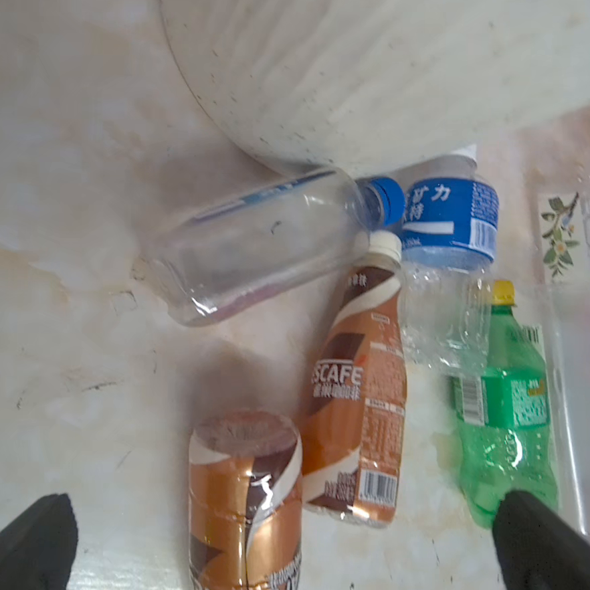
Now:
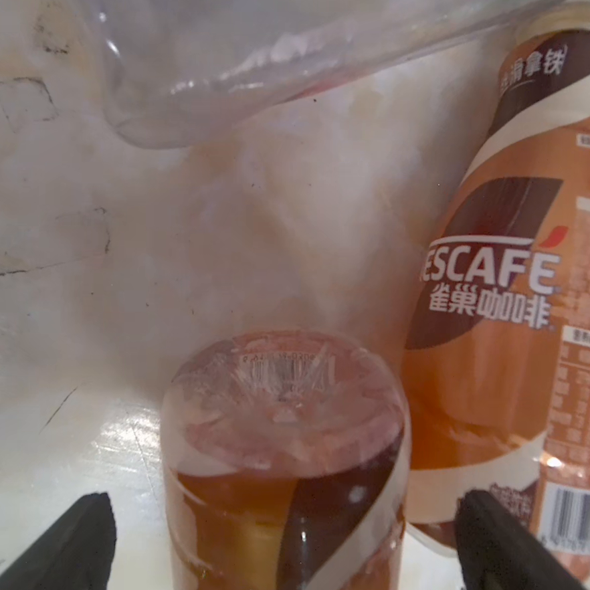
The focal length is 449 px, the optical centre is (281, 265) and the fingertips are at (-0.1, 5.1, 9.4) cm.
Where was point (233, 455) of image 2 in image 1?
[227, 451]
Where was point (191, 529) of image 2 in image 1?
[204, 490]
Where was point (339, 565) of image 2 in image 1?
[271, 499]
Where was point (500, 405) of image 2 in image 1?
[342, 436]
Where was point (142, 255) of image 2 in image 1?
[171, 374]
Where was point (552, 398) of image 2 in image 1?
[362, 430]
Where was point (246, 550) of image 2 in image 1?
[231, 495]
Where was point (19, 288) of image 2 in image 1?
[111, 391]
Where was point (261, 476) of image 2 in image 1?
[239, 457]
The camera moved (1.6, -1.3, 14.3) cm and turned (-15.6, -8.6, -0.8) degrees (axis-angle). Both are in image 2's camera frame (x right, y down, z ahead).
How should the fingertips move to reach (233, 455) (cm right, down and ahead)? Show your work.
Same point in image 1: (227, 451)
Lens distortion: small, but non-square pixels can throw off triangulation
Depth ≈ 8.6 cm
Right of the camera ≈ -0.9 cm
Down from the camera ≈ 3.4 cm
From the fingertips = (right, down, depth) - fingertips = (-0.9, 3.4, 8.6) - (-0.1, 5.1, 9.4) = (-0.8, -1.7, -0.8) cm
Would the fingertips close on that exact spot? no
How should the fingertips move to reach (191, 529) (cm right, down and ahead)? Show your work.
Same point in image 1: (204, 490)
Lens distortion: small, but non-square pixels can throw off triangulation
Depth ≈ 9.2 cm
Right of the camera ≈ -1.9 cm
Down from the camera ≈ 5.1 cm
From the fingertips = (right, down, depth) - fingertips = (-1.9, 5.1, 9.2) - (-0.1, 5.1, 9.4) = (-1.8, 0.0, -0.2) cm
Would the fingertips close on that exact spot? yes
